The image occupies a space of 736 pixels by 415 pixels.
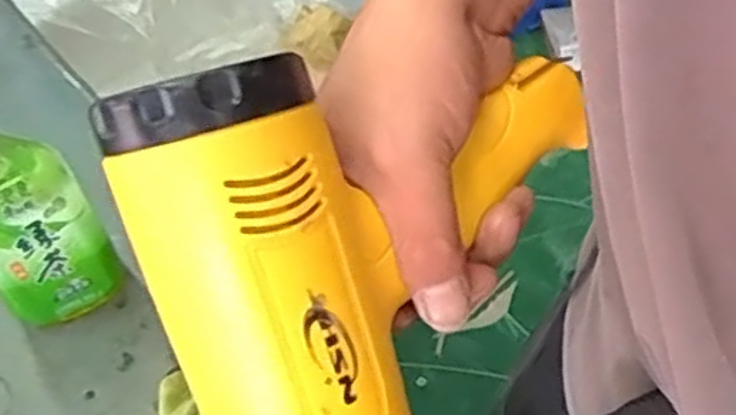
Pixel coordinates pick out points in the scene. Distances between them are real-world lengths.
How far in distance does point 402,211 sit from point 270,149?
0.175 feet

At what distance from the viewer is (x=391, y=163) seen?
1.002ft

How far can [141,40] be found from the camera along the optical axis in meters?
1.895

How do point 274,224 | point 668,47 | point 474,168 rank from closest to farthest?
point 668,47
point 274,224
point 474,168

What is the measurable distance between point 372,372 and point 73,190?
50.7cm

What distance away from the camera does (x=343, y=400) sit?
0.292 m

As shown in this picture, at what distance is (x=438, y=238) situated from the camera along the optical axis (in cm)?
30.9

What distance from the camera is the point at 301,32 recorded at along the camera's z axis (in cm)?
163.1

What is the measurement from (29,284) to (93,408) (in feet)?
0.390

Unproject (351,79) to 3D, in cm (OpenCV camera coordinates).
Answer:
(-0.5, -4.6, 32.1)

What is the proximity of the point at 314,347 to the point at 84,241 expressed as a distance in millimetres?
535

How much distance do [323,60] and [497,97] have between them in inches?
49.96

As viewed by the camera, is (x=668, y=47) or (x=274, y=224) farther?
(x=274, y=224)

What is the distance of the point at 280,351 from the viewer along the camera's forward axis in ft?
0.934

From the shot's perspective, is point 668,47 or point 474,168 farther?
point 474,168

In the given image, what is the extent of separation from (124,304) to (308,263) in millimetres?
575

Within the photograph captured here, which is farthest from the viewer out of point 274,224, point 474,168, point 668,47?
point 474,168

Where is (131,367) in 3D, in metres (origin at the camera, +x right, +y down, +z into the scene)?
(-0.197, 0.138, 0.776)

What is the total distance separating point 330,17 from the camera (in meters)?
1.608

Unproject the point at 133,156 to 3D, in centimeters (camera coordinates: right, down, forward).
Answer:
(-7.1, -1.5, 28.5)

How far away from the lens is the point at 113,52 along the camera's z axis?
1.852 m

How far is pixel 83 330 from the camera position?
32.06 inches
